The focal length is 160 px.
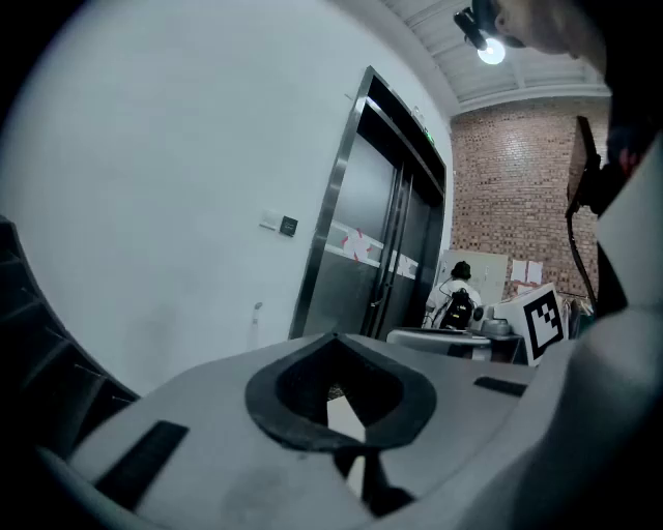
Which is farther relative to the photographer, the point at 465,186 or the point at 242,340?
the point at 465,186

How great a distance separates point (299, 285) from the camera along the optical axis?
34.71 inches

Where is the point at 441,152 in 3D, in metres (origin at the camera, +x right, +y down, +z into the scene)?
(1.971, -1.990, 2.140)

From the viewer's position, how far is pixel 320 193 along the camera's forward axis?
887 mm

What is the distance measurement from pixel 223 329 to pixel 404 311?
2008 mm

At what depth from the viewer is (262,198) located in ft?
2.32

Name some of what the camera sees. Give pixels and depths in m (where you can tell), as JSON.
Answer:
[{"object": "backpack", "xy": [456, 306]}, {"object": "broom handle", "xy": [256, 311], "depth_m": 0.749}]

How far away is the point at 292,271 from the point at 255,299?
24.8 cm

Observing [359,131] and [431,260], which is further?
[431,260]

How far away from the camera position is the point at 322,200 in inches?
35.43

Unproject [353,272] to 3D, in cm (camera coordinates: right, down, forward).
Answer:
(18.2, 9.4, 135.5)

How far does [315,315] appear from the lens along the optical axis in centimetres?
115.0

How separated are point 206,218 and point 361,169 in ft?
4.16

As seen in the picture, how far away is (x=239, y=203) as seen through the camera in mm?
649

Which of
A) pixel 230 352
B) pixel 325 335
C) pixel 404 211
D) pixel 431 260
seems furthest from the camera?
pixel 431 260

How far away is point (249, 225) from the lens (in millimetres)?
689

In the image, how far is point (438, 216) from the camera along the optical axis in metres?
2.11

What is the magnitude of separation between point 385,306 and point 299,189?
1.38m
